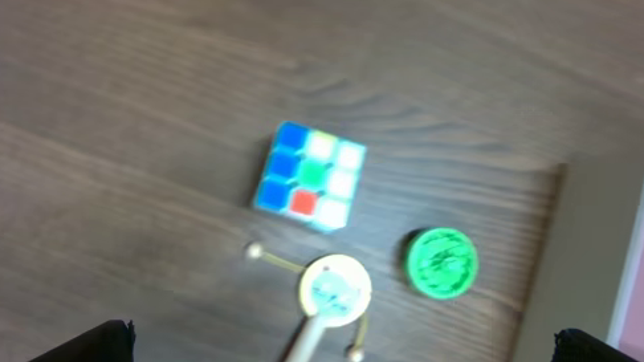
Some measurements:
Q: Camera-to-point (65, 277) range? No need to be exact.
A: 29 cm
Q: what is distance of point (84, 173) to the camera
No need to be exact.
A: 31 cm
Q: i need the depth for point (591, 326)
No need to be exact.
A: 27 cm
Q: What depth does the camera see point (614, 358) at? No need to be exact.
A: 7 cm
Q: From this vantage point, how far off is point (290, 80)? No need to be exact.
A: 34 cm
